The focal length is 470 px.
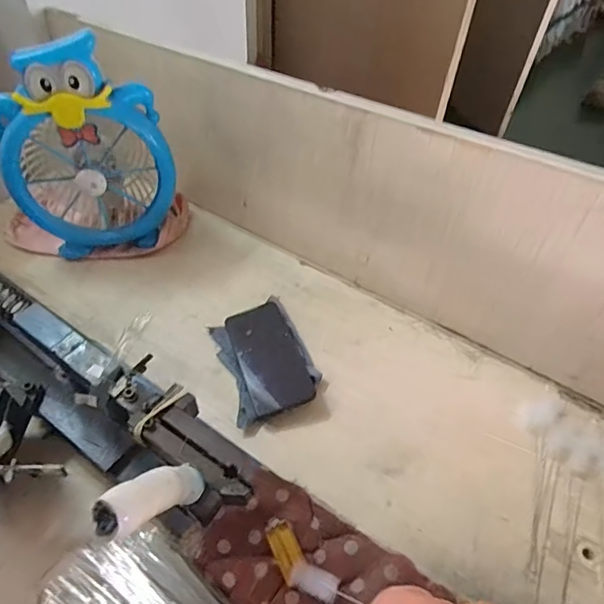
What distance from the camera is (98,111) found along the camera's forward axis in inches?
23.44

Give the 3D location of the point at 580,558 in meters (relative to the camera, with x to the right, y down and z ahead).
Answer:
(0.279, 0.258, 0.482)

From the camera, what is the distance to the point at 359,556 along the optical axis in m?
0.414

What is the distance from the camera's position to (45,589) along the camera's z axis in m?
0.439

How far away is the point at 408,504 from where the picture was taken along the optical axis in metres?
0.509

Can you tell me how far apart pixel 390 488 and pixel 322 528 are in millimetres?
118

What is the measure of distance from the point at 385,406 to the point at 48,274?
547mm

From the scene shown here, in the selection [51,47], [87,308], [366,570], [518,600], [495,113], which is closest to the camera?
[366,570]

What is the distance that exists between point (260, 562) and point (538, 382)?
40.9cm

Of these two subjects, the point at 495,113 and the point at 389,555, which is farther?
the point at 495,113

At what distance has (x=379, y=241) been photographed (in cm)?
64.1

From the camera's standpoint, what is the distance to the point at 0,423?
1.444 feet

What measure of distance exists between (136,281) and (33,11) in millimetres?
458

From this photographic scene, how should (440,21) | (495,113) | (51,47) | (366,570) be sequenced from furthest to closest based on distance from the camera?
(495,113) → (440,21) → (51,47) → (366,570)

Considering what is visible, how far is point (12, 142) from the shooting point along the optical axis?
1.938 ft

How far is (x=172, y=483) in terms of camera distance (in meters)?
0.299

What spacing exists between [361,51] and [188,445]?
1752 millimetres

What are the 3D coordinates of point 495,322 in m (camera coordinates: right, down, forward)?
(0.252, 0.027, 0.616)

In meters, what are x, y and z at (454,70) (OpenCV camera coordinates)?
(0.396, -0.603, 1.227)

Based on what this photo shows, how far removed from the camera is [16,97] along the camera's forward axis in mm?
543

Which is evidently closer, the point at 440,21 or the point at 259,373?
the point at 259,373

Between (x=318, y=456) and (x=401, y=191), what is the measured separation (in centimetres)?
33.1
